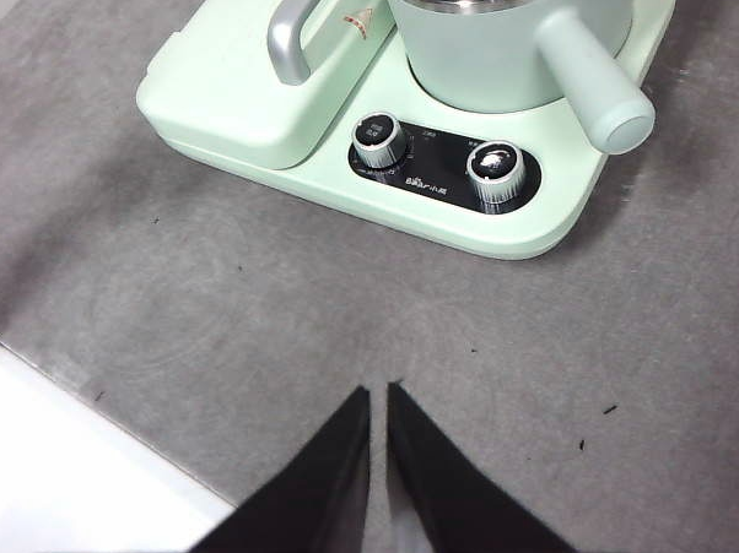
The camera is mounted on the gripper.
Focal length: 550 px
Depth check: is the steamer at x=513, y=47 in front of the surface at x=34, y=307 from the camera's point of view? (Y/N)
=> Y
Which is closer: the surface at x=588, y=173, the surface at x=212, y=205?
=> the surface at x=588, y=173
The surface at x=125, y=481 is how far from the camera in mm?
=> around 387 millimetres
